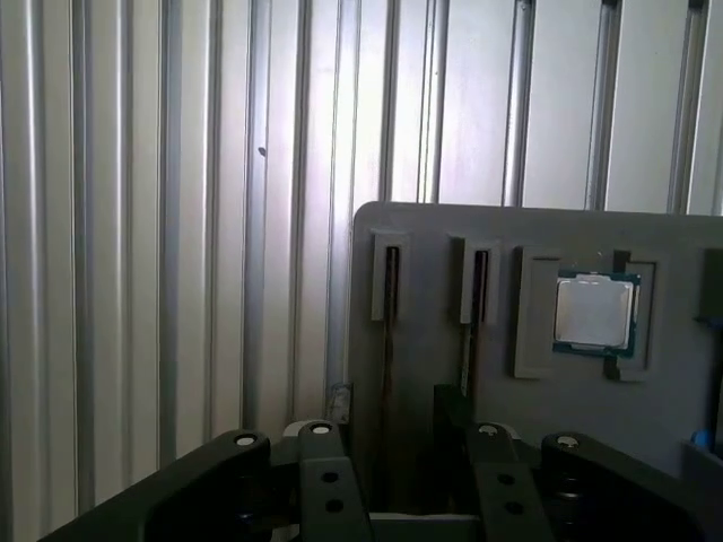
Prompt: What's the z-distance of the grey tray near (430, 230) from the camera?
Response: It's 0.198 m away.

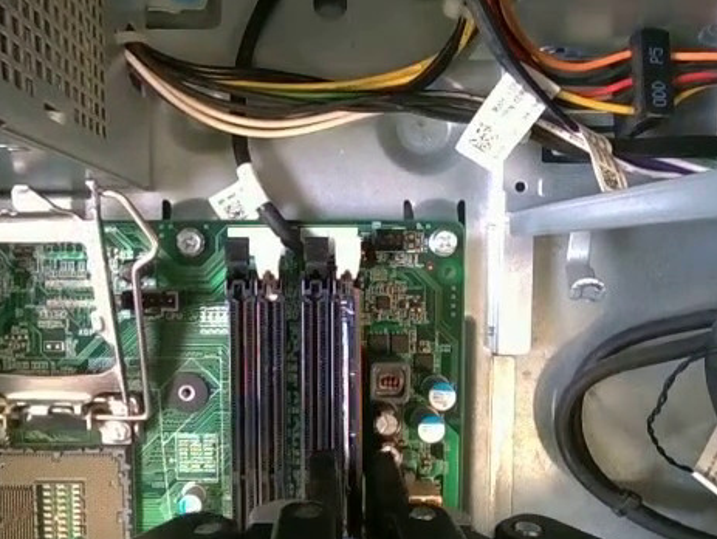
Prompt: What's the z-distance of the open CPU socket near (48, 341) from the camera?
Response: It's 0.168 m away.

